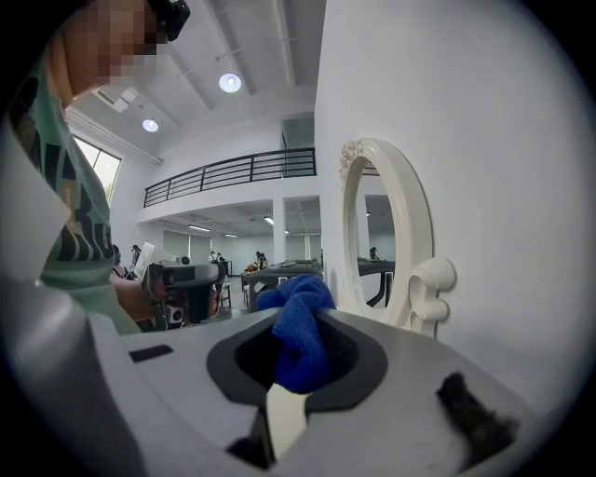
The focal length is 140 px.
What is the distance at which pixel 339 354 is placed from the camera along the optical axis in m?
0.07

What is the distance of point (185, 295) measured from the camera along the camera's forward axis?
197 mm

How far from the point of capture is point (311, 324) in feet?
0.27

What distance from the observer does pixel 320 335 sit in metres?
0.08

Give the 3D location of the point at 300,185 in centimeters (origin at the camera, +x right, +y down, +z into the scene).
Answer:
(-2.0, -111.7, 293.1)

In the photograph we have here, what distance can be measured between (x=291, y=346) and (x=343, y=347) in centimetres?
3.1

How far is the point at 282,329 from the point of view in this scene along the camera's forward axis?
7.7cm

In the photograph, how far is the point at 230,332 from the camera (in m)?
0.06

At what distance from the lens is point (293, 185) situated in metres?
2.95

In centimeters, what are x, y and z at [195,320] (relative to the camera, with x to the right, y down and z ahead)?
(-20.7, 16.2, 21.2)

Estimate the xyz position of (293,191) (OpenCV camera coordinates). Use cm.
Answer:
(-16.0, -99.4, 294.1)

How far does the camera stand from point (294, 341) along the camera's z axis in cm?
7.4

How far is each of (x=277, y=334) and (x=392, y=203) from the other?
0.30 metres

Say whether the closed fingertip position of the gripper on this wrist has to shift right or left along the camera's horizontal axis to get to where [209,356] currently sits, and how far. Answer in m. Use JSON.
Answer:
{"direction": "left", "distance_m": 0.032}

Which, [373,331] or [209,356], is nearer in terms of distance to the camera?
[209,356]

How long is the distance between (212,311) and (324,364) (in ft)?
0.85

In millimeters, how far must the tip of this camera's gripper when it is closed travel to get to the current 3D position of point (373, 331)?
63

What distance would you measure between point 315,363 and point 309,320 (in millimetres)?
28

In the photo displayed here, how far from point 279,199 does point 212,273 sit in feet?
9.58

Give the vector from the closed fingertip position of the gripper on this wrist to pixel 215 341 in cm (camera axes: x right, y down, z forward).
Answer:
(-3.5, -0.2, -5.3)

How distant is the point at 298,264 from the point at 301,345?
1374 mm

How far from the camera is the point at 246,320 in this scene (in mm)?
79
